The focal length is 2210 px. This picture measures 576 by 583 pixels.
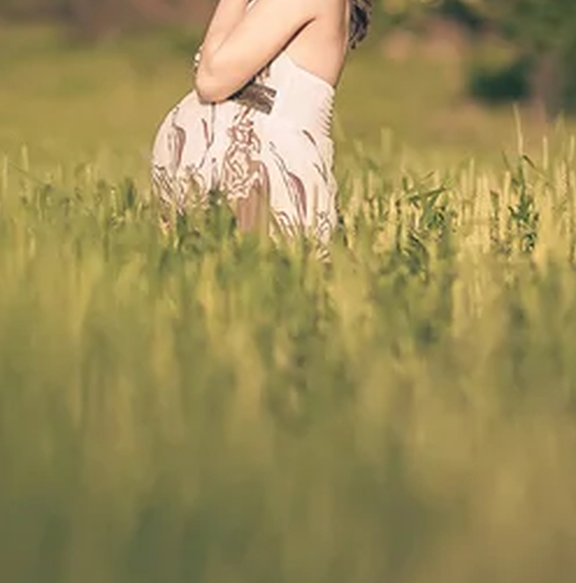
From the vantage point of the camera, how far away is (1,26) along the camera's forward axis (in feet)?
95.6

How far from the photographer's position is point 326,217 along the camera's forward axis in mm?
7050

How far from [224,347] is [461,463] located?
1043 millimetres

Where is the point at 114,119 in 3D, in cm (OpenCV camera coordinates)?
(-162, -161, 2067)

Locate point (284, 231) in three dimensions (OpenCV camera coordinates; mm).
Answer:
(-11, -190, 6958)

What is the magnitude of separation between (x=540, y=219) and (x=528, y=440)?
2.57 m

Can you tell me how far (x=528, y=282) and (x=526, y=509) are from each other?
6.78 feet

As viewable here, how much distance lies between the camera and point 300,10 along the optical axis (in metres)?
6.76

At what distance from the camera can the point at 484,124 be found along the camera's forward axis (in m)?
20.1

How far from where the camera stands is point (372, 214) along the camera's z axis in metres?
7.76

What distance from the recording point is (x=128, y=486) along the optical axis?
4.53 metres

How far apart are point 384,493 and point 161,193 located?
2.91m

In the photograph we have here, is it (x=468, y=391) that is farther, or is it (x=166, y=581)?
(x=468, y=391)

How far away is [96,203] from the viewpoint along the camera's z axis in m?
7.86

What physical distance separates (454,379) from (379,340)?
17.5 inches

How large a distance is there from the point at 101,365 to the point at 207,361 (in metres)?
0.27

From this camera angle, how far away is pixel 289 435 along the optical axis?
4888mm

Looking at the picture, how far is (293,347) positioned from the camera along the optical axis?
5.64 meters

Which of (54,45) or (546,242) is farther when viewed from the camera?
(54,45)

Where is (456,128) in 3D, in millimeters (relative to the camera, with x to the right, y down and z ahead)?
(1524, -1470, 20033)

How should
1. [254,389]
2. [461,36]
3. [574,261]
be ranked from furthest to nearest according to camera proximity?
[461,36] > [574,261] > [254,389]

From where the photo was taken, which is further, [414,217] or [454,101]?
[454,101]

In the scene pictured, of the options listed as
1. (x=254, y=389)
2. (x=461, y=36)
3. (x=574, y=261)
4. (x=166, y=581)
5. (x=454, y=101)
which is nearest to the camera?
(x=166, y=581)
